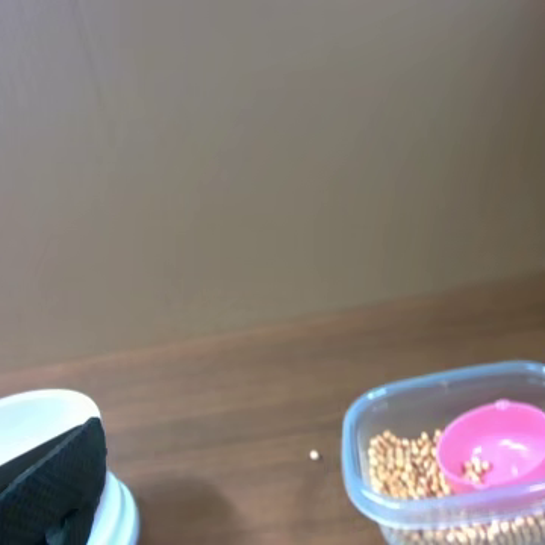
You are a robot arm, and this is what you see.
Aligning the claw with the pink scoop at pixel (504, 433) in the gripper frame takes 11 cm to the right and 16 cm down.
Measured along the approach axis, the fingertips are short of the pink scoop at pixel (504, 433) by 18 cm.
